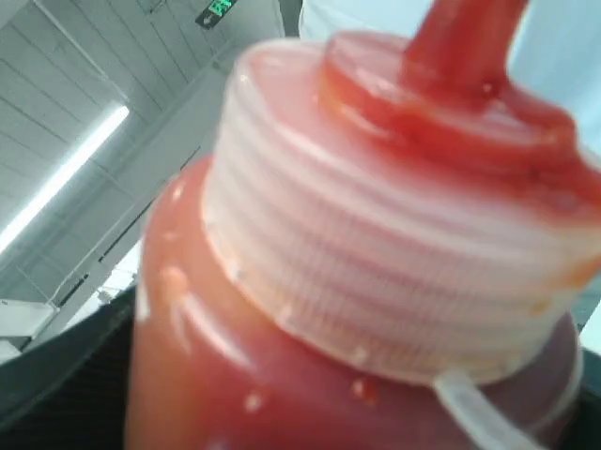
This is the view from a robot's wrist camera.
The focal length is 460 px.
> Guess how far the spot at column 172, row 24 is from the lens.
3.59 metres
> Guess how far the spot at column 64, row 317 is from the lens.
4.60 metres
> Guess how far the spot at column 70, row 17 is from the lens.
2.87 metres
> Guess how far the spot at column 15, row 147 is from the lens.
3.04 metres
